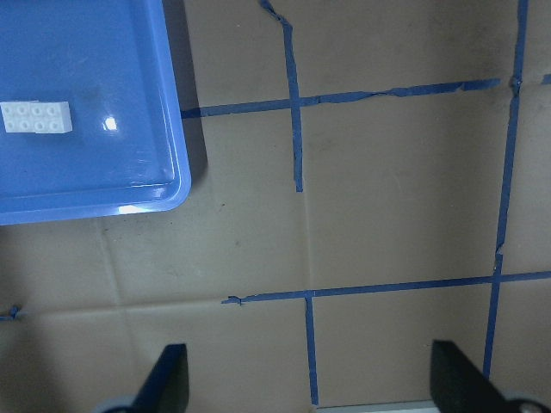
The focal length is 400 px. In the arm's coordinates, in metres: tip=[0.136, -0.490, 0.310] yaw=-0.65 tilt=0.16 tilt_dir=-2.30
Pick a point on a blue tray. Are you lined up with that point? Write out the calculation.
Blue tray: at (95, 55)
Where the gripper would land: (290, 182)
Error right in the image ≈ -0.206 m
Error up in the image ≈ 0.144 m
Image right, in the arm's axes = (cos(yaw), sin(yaw)) = (cos(-0.65), sin(-0.65)) = (0.796, -0.605)
Image up, in the arm's axes = (-sin(yaw), cos(yaw)) = (0.605, 0.796)
Move = error right · image right + error up · image up = -0.206 · (0.796, -0.605) + 0.144 · (0.605, 0.796) = (-0.077, 0.239) m
Target = tip + move = (0.136, -0.490) + (-0.077, 0.239) = (0.059, -0.251) m
Length of the move = √((-0.077)² + 0.239²) = 0.251 m
Lined up (within 0.02 m)? 0.251 ≥ 0.02, so no
